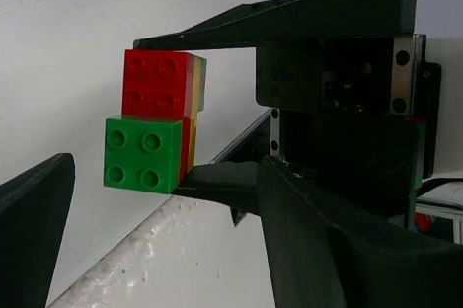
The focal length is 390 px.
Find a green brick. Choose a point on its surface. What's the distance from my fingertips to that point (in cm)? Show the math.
Where the fingertips would meet: pixel (162, 162), depth ≈ 14.9 cm
Green brick: pixel (142, 149), depth ≈ 16.7 cm
Forward = object depth - fingertip depth = 16.7 - 14.9 = 1.8 cm
Right of the fingertips ≈ -0.9 cm
Down from the fingertips ≈ -0.4 cm
Straight-line distance = √(forward² + right² + down²) = √(1.8² + (-0.9)² + (-0.4)²) = 2.1 cm
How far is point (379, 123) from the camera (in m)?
0.168
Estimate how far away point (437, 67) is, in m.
0.156
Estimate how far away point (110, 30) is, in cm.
42.1
